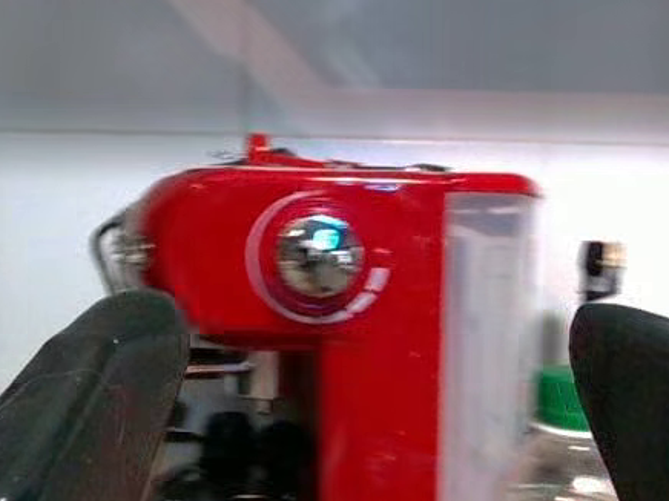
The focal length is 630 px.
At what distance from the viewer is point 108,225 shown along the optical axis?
1.362ft

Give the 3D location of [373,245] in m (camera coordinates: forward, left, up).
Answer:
(0.346, -0.022, 0.002)

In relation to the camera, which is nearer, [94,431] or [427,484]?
[94,431]

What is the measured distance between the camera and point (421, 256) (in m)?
0.351

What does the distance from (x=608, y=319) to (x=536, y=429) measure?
0.157 m

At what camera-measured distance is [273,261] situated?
337 millimetres

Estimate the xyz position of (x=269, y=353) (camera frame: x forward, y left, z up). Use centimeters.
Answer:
(39.0, 4.1, -6.5)

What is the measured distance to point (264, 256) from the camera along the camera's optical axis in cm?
33.7

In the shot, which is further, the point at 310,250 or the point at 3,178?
the point at 3,178

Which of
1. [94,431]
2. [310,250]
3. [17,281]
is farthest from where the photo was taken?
[17,281]

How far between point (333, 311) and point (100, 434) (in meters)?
0.278

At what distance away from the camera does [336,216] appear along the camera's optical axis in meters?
0.343

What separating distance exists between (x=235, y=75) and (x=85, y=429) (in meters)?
0.524

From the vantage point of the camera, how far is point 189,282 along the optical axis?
34.0 cm

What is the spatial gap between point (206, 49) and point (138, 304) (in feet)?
1.662

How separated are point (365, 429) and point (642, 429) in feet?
0.933

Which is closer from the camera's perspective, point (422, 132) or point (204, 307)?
point (204, 307)

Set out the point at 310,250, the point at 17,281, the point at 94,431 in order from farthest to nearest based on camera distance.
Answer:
the point at 17,281 → the point at 310,250 → the point at 94,431

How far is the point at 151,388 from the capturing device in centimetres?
8.1

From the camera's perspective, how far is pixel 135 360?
7.5 centimetres

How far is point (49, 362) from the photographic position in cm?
6.9

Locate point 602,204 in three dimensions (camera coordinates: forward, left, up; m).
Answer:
(0.578, -0.248, 0.042)
